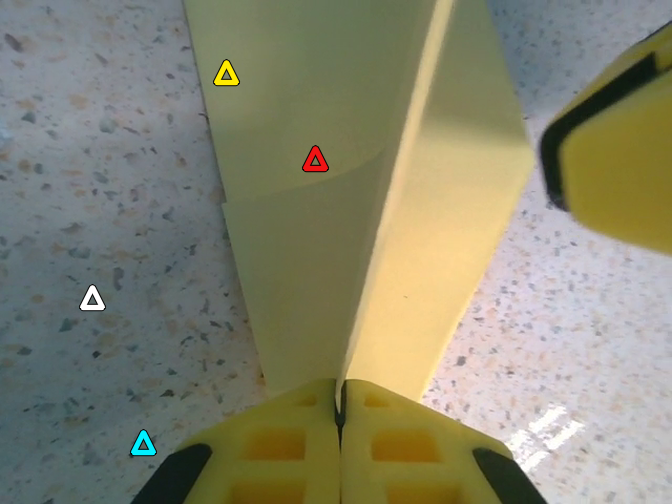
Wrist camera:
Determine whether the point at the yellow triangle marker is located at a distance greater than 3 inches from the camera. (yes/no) Yes.
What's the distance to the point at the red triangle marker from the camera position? The point at the red triangle marker is at a depth of 4.3 inches.
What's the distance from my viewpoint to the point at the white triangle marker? The picture puts the point at the white triangle marker at a depth of 3.5 inches.
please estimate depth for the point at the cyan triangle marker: In this image, the depth of the point at the cyan triangle marker is roughly 3.7 inches.
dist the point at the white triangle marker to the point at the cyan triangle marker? From the point at the white triangle marker to the point at the cyan triangle marker it is 1.4 inches.
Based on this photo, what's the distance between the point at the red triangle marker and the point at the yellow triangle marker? The straight-line distance between the point at the red triangle marker and the point at the yellow triangle marker is 1.2 inches.
